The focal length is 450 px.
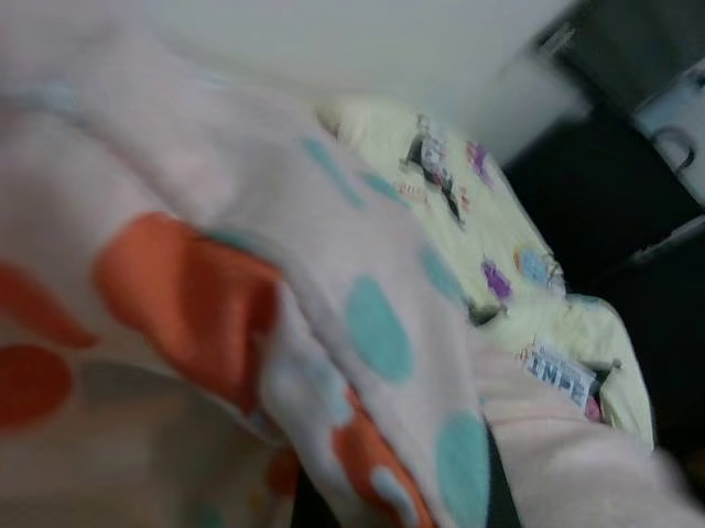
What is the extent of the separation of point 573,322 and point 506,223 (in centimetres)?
29.8

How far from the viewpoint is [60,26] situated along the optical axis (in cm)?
8.9

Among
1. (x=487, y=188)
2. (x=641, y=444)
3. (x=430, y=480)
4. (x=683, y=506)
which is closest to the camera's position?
(x=430, y=480)

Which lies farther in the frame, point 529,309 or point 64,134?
point 529,309

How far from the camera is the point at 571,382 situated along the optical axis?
0.85 metres

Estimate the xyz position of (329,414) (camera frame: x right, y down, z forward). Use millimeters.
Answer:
(-4, 23, 68)

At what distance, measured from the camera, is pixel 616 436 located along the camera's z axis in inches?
4.54

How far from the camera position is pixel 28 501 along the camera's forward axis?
0.11 meters

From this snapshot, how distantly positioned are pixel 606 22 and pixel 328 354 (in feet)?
4.43

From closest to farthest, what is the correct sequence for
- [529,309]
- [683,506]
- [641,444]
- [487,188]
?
[683,506] < [641,444] < [529,309] < [487,188]

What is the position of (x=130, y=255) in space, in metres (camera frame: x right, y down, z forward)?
(-0.036, -0.001, 0.072)

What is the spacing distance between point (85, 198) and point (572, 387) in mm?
933

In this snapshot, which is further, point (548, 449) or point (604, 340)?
point (604, 340)

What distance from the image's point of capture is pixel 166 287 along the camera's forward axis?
7.4 centimetres

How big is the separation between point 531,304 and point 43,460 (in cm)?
84.2

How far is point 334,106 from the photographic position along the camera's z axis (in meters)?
0.86

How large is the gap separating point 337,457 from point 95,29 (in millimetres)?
96

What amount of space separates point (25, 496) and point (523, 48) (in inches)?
49.39

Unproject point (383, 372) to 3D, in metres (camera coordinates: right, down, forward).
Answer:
(0.004, 0.018, 0.073)

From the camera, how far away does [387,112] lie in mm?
913

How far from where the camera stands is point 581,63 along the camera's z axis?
121.1 cm

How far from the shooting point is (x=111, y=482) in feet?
0.30

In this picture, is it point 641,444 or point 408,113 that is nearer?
point 641,444
